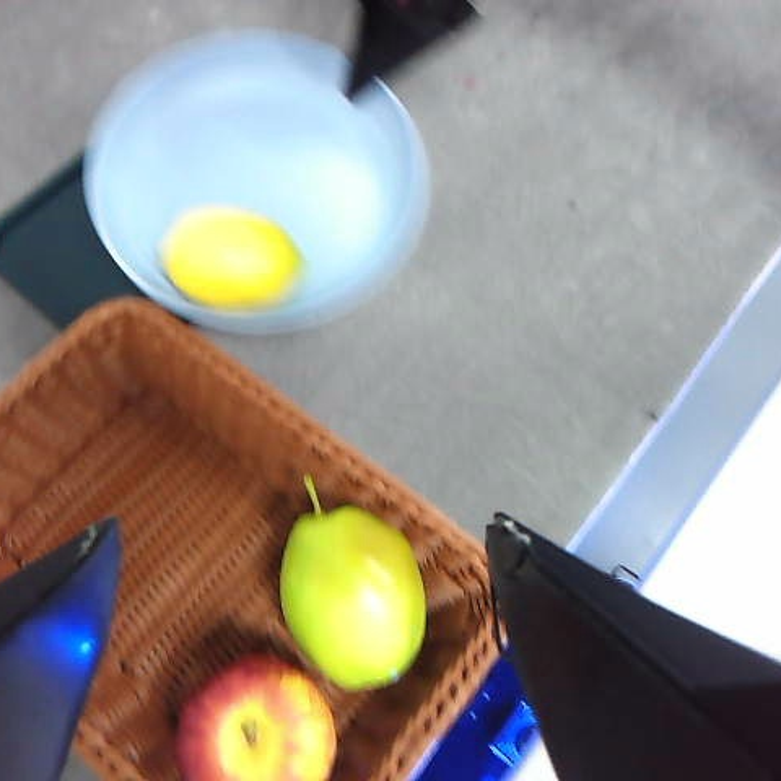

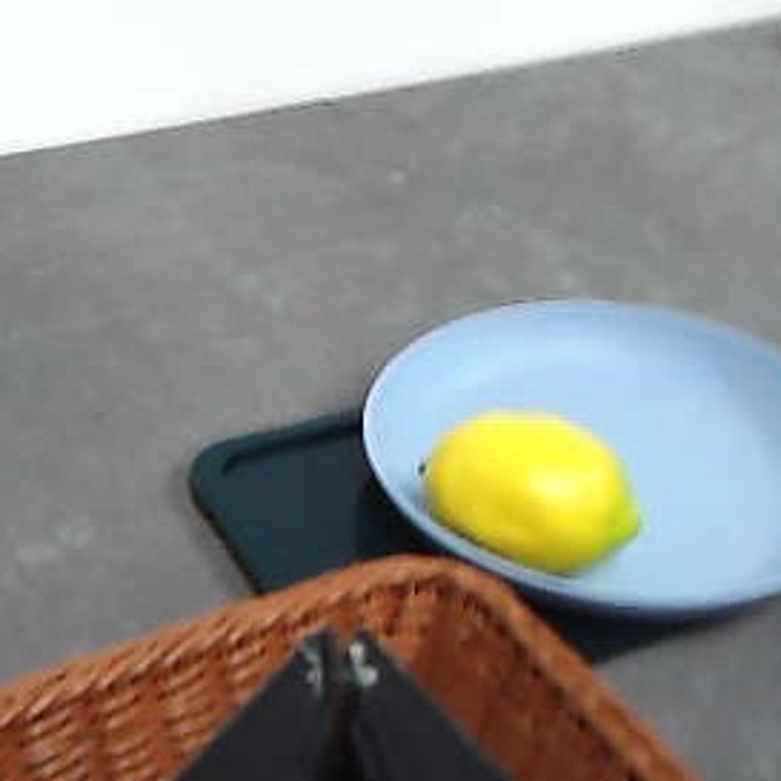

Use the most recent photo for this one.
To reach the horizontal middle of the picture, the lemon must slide left.
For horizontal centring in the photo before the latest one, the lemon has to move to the right.
